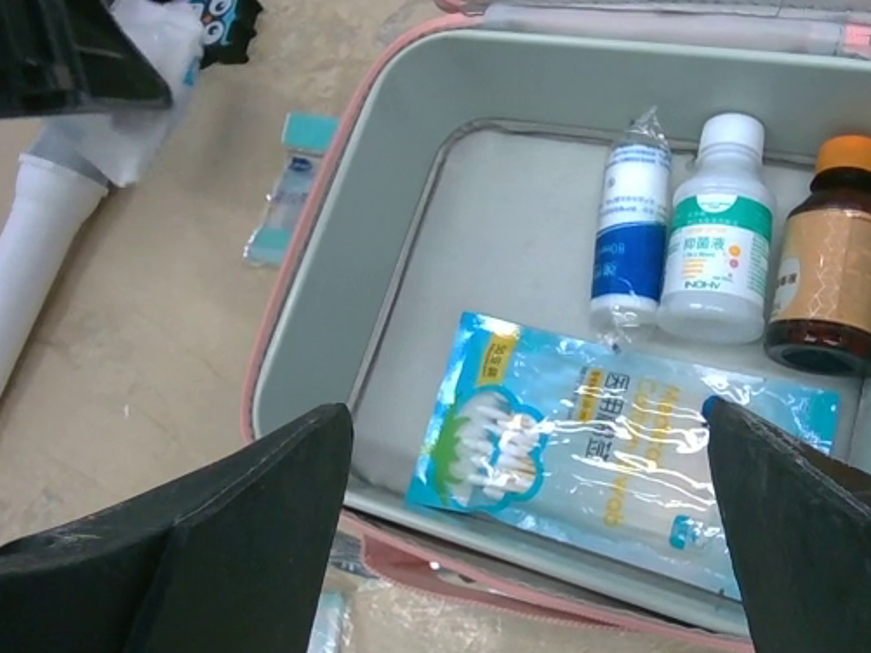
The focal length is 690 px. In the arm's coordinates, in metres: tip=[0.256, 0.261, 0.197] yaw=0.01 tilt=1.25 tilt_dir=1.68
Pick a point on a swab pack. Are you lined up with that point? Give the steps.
Swab pack: pixel (623, 457)
Going straight down, the gripper lands at: (630, 506)
Error right in the image ≈ -0.002 m
Error up in the image ≈ 0.020 m
Image right, in the arm's axes = (cos(yaw), sin(yaw)) = (cos(0.01), sin(0.01)) = (1.000, 0.010)
Image up, in the arm's axes = (-sin(yaw), cos(yaw)) = (-0.010, 1.000)
Move = error right × image right + error up × image up = -0.002 × (1.000, 0.010) + 0.020 × (-0.010, 1.000) = (-0.002, 0.020) m
Goal = tip + move = (0.256, 0.261) + (-0.002, 0.020) = (0.254, 0.281) m
Distance to move = √((-0.002)² + 0.020²) = 0.02010 m
Lined up (within 0.02 m)? 0.02010 ≥ 0.02, so no
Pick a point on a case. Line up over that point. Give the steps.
Case: pixel (319, 282)
Going straight down, the gripper lands at: (630, 506)
Error right in the image ≈ -0.128 m
Error up in the image ≈ 0.095 m
Image right, in the arm's axes = (cos(yaw), sin(yaw)) = (cos(0.01), sin(0.01)) = (1.000, 0.010)
Image up, in the arm's axes = (-sin(yaw), cos(yaw)) = (-0.010, 1.000)
Move = error right × image right + error up × image up = -0.128 × (1.000, 0.010) + 0.095 × (-0.010, 1.000) = (-0.129, 0.094) m
Goal = tip + move = (0.256, 0.261) + (-0.129, 0.094) = (0.127, 0.355) m
Distance to move = √((-0.129)² + 0.094²) = 0.160 m
Lined up before the move (within 0.02 m)? 0.160 ≥ 0.02, so no
